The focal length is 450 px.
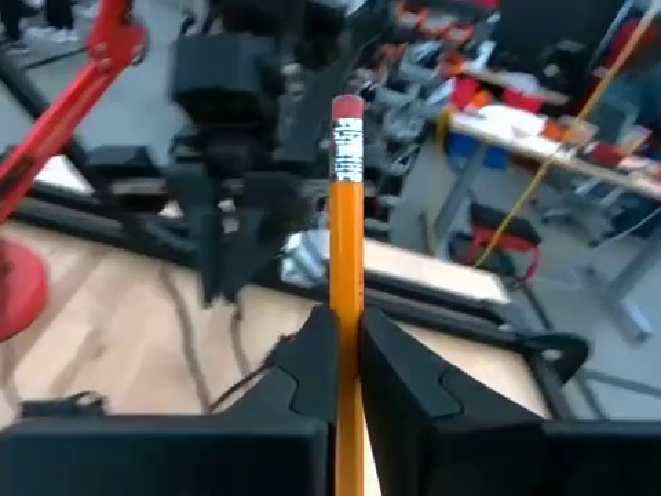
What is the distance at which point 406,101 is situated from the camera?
1.965 metres

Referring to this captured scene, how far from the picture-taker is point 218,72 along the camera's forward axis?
0.740 ft

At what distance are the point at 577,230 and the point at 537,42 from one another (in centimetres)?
166.5

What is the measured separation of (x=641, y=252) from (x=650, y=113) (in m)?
1.132

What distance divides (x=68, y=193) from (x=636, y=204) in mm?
3577

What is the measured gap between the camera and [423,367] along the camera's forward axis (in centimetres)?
7.4

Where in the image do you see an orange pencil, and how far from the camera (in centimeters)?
(343, 262), 10.4 centimeters

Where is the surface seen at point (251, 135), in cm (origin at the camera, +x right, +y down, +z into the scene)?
(-4.8, -6.7, 26.2)

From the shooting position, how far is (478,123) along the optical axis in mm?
2107

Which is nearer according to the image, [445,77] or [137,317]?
[137,317]

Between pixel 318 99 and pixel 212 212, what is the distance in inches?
3.62

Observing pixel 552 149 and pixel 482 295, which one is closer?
pixel 482 295

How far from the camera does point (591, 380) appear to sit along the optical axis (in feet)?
6.708

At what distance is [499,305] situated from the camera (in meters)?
0.637

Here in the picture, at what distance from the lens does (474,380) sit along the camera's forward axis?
0.070 m

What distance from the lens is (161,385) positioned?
0.387 m

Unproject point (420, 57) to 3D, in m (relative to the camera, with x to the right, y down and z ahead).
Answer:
(0.372, -0.799, 1.893)

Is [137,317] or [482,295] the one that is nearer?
[137,317]
